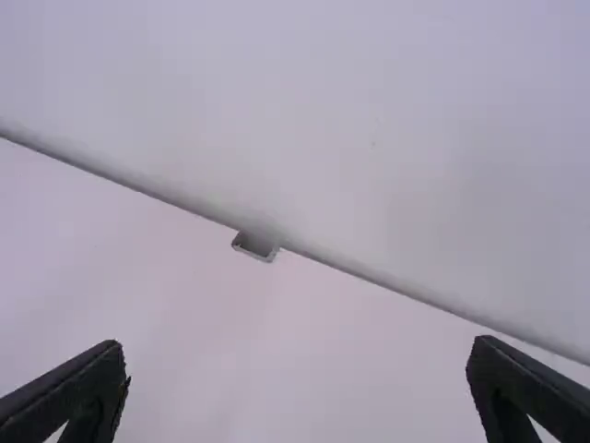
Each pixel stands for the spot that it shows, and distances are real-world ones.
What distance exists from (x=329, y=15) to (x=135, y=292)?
0.38m

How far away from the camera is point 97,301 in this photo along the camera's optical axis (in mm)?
447

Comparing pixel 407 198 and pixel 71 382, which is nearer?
pixel 71 382

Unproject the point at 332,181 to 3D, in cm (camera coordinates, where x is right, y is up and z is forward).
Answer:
(4.3, 5.2, 42.6)

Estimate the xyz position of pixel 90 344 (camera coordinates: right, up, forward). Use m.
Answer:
(-0.237, -0.137, 0.414)

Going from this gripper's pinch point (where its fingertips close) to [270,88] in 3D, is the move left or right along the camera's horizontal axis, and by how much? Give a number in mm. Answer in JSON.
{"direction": "left", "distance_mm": 27}

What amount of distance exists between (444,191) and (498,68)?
0.13 m

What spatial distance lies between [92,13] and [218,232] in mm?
300

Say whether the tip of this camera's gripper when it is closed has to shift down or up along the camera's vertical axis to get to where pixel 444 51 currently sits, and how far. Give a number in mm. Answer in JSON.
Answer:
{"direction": "up", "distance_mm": 175}

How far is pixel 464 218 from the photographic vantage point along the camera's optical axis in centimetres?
38.8

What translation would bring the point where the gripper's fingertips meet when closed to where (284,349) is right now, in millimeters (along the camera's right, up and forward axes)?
(-15, -111, 333)

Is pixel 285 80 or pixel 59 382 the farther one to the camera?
pixel 285 80

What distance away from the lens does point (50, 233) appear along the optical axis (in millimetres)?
505

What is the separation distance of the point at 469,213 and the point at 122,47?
430mm

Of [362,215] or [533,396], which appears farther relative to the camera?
[362,215]

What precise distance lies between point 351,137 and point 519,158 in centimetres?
15.6

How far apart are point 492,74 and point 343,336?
0.32 metres

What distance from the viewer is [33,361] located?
0.40 m

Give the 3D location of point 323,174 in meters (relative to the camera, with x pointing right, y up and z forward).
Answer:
(0.032, 0.060, 0.425)

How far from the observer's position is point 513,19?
257 millimetres

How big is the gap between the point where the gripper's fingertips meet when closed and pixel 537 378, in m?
0.05

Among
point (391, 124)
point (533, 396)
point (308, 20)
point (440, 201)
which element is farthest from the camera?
point (440, 201)

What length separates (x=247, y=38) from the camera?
13.59 inches

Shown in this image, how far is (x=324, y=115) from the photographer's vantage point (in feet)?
1.22

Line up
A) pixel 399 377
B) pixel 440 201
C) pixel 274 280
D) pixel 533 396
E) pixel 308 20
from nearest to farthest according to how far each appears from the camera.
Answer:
pixel 533 396 < pixel 308 20 < pixel 440 201 < pixel 399 377 < pixel 274 280

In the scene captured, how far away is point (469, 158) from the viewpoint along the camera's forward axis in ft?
1.11

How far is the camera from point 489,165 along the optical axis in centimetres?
33.7
